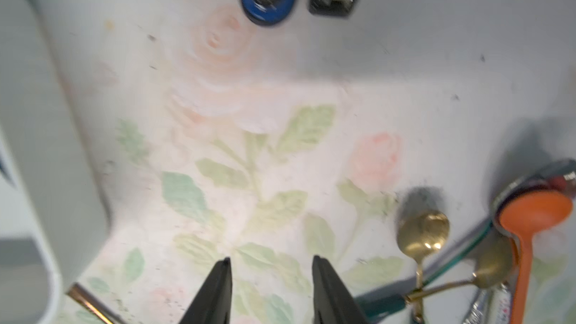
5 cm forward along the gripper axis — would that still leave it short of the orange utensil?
Yep.

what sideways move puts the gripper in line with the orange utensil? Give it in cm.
Right 20.7 cm.

